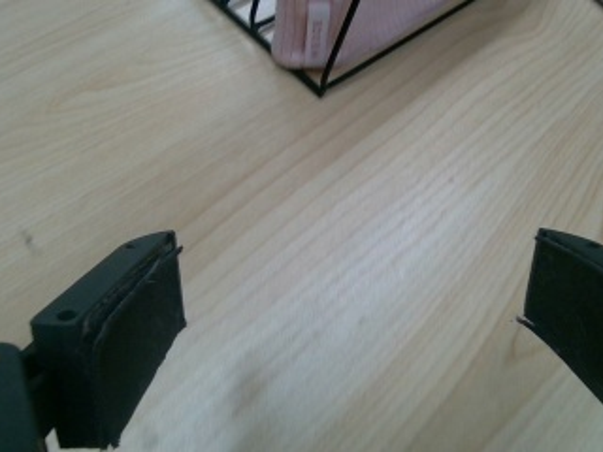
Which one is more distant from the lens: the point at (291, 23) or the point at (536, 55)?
The point at (536, 55)
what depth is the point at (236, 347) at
~6.2 inches
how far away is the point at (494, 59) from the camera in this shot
~8.9 inches
